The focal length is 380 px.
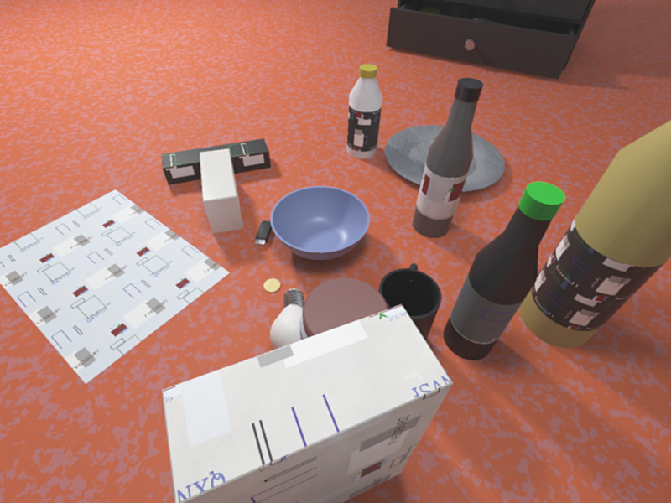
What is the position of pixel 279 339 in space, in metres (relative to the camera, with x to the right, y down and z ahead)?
(-0.062, 0.098, 0.423)

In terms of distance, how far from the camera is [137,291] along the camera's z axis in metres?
0.517

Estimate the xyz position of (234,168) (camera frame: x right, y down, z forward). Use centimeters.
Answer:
(-18.5, -15.1, 69.6)

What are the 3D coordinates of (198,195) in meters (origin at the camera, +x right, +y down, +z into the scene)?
(-0.238, -0.097, 0.659)

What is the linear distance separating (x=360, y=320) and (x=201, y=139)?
2.188 ft

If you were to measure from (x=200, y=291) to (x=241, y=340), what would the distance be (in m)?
0.101

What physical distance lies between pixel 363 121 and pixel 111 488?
625 mm

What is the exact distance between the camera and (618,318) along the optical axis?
504mm

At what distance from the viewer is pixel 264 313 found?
1.631 feet

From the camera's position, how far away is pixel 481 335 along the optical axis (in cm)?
41.8

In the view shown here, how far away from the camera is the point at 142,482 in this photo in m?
0.364

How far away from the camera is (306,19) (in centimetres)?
132.7

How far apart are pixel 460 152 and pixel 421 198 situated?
95 millimetres

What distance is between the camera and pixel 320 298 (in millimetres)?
339

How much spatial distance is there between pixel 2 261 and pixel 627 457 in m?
0.819

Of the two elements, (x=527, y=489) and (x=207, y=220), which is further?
(x=207, y=220)

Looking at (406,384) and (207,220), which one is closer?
(406,384)

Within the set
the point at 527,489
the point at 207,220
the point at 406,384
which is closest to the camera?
the point at 406,384

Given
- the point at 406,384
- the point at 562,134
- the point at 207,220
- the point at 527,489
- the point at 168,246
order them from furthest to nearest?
the point at 562,134, the point at 207,220, the point at 168,246, the point at 527,489, the point at 406,384

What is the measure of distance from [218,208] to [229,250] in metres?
0.064

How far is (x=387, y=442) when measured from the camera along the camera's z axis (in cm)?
25.9

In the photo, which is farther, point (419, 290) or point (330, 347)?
point (419, 290)

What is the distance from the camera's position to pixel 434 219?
57.2cm
